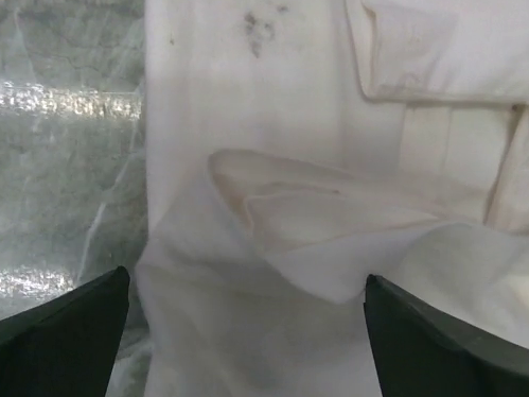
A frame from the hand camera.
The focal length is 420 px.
Operator: So how far away from us is the fabric at pixel (x=347, y=126) in this picture?
Robot: 18.0 cm
Operator: For alignment with the fabric at pixel (x=347, y=126), what lateral step should the arm take?
Robot: 4.2 cm to the right
